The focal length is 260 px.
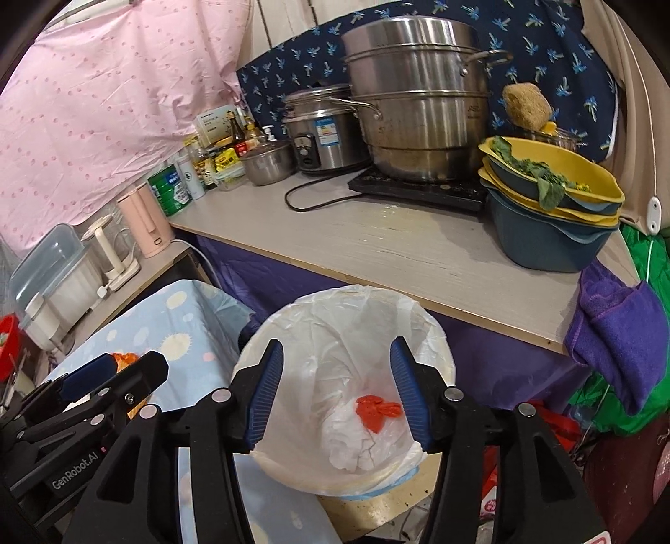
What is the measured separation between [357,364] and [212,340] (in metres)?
0.246

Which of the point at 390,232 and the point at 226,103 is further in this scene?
the point at 226,103

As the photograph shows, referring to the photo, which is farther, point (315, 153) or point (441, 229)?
point (315, 153)

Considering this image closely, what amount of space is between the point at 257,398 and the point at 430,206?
467mm

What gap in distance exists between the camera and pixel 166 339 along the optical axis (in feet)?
1.240

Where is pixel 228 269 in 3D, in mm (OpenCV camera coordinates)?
(-390, -42, 878)

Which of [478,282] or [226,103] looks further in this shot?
[226,103]

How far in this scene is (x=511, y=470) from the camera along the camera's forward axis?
0.047 m

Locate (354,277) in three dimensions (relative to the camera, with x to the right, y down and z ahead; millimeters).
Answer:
(24, -6, 353)

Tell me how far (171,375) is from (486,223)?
0.570 meters

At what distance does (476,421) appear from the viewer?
62 mm

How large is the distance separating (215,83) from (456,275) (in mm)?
1248

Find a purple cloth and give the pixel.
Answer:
(619, 327)

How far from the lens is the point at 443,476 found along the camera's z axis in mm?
47

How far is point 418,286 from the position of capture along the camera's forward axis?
0.313 metres

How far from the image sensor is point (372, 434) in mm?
409

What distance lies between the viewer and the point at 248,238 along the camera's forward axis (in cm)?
51.0

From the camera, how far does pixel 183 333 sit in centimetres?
38.7
